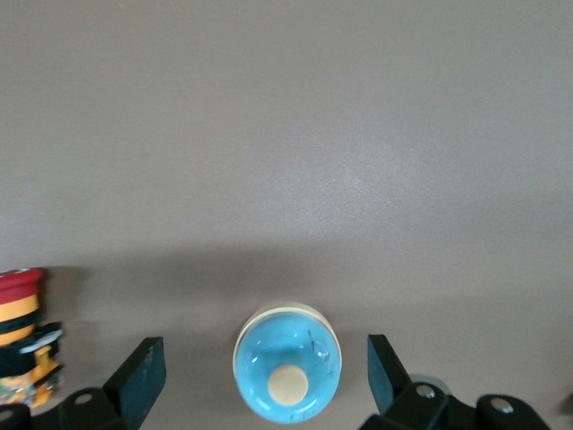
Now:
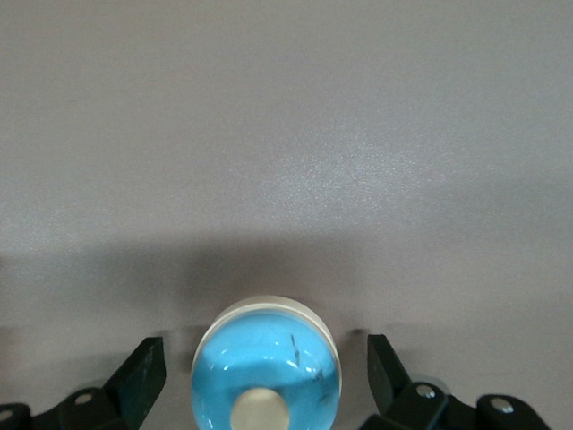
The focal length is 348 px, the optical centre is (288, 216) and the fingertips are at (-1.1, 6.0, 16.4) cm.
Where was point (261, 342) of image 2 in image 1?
[286, 335]
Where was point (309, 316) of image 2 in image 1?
[318, 317]
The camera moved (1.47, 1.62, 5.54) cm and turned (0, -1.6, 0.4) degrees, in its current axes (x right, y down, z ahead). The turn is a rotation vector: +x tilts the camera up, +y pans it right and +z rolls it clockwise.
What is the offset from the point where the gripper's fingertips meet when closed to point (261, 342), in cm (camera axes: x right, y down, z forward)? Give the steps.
In image 1: (286, 335)
Lens distortion: small
With the camera's turn undone = (286, 335) rotated by (0, 1.6, -0.4) degrees = (297, 335)
Disparity in x = 297 - 261 = 36 px
Pixels from centre = 297 - 288 = 9 px
Depth = (focal length × move right - pixels from centre × move ahead) / disparity = (348 × 1.47 - 9 × 5.54) / 36 = (511.56 - 49.86) / 36 = 461.7 / 36 = 12.8 cm
Right of the camera = (x - centre x) × depth / focal length = (261 - 288) × 12.8 / 348 = -1.0 cm
Down from the camera = (y - centre y) × depth / focal length = (342 - 216) × 12.8 / 348 = 4.6 cm
Offset = (right, down, depth) - fingertips = (-1.0, 4.6, 12.8) - (-1.1, 6.0, 16.4) = (0.1, -1.4, -3.6) cm
Between the fingers? maybe
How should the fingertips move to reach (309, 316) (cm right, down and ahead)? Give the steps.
In image 1: (318, 317)
Lens distortion: small
With the camera's turn undone = (318, 317) rotated by (0, 1.6, -0.4) degrees = (329, 317)
Disparity in x = 329 - 309 = 20 px
Pixels from centre = 329 - 288 = 41 px
Depth = (focal length × move right - pixels from centre × move ahead) / disparity = (348 × 1.47 - 41 × 5.54) / 20 = (511.56 - 227.14) / 20 = 284.42 / 20 = 14.2 cm
Right of the camera = (x - centre x) × depth / focal length = (309 - 288) × 14.2 / 348 = 0.9 cm
Down from the camera = (y - centre y) × depth / focal length = (316 - 216) × 14.2 / 348 = 4.1 cm
Offset = (right, down, depth) - fingertips = (0.9, 4.1, 14.2) - (-1.1, 6.0, 16.4) = (2.0, -1.9, -2.2) cm
Between the fingers? no
